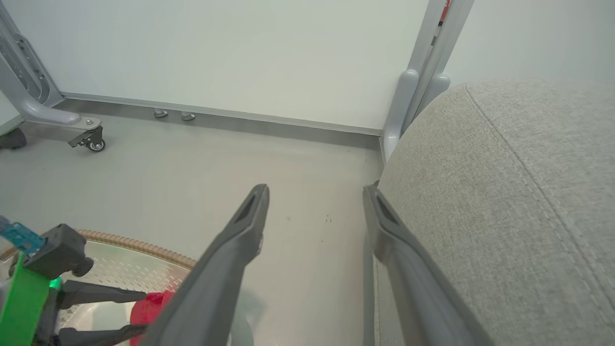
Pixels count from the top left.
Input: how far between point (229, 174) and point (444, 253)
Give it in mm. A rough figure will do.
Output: 481 mm
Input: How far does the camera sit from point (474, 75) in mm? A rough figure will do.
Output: 474 mm
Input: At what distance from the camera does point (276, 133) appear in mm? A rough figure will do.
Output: 678 mm
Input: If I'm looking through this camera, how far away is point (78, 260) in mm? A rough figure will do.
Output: 206 mm
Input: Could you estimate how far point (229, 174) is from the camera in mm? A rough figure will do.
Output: 551 mm
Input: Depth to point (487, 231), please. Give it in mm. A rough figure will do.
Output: 139 mm
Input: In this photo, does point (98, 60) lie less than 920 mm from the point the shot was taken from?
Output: Yes
